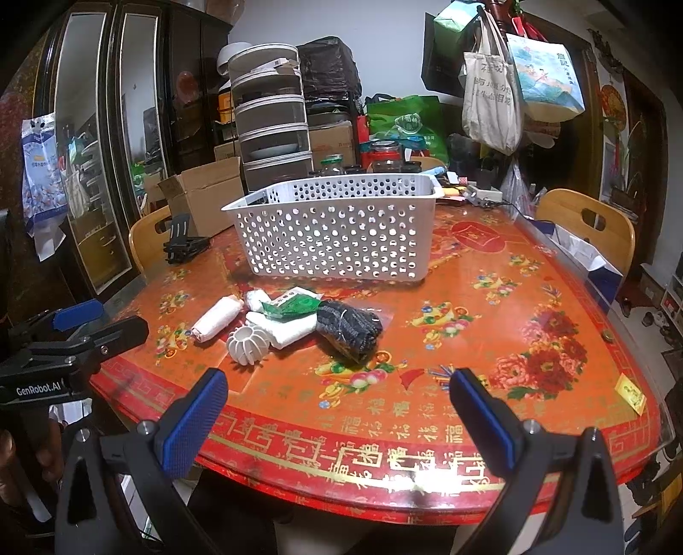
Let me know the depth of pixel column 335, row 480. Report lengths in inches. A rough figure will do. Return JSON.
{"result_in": 6}
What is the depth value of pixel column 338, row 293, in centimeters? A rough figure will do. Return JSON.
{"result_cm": 35}
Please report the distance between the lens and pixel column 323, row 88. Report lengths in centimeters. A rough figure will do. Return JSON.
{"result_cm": 95}
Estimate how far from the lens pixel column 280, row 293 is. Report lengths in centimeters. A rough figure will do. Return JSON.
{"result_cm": 37}
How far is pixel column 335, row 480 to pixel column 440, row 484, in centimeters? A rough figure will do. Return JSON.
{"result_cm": 7}
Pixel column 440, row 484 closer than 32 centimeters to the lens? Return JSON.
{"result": true}
